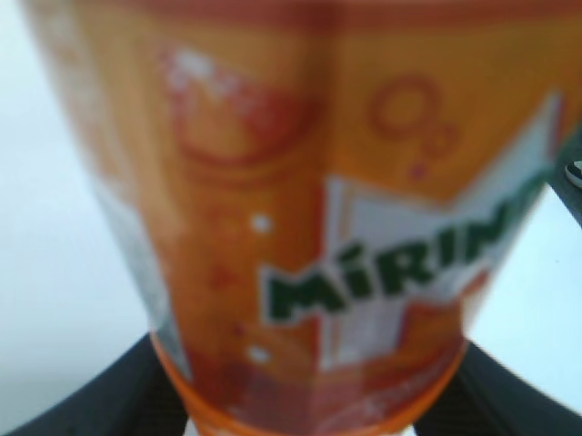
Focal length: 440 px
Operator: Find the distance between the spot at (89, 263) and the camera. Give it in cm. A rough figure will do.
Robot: 18cm.
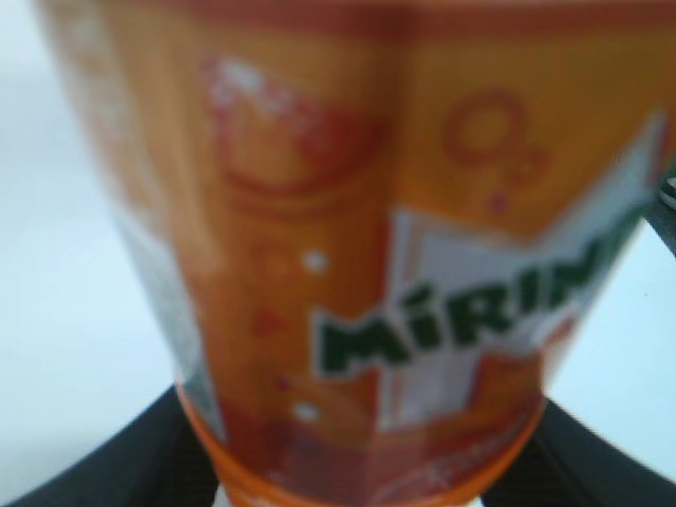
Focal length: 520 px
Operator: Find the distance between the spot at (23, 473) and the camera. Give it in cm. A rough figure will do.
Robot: 14cm.
